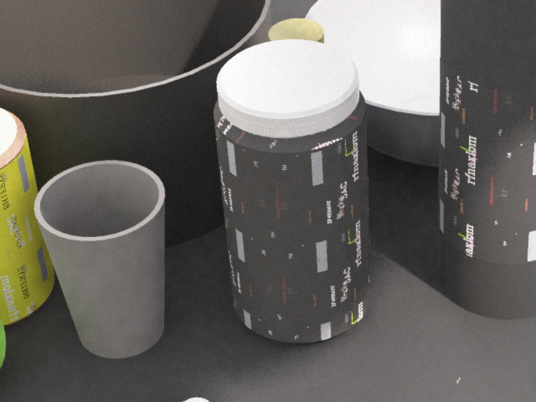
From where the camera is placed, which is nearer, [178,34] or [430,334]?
[430,334]

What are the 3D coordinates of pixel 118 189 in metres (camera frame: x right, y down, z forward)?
(-0.081, -0.006, 0.779)

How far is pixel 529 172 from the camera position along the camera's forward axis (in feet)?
2.39

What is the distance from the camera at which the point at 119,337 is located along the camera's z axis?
2.535ft

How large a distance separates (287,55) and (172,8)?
252 mm

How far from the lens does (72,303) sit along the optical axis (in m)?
0.77

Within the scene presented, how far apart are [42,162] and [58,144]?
0.74 inches

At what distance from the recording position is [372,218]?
867 mm

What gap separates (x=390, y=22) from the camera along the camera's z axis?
0.97 meters

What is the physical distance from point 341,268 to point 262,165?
81 mm

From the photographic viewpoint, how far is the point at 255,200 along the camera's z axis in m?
0.72

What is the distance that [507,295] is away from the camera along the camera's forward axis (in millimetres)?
778

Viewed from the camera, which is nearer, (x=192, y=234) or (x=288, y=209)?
(x=288, y=209)

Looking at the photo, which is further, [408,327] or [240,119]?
[408,327]

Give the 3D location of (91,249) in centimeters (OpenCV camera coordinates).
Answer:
(-8.9, 2.5, 72.5)

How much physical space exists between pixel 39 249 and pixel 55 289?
40mm

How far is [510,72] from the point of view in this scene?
2.268 feet
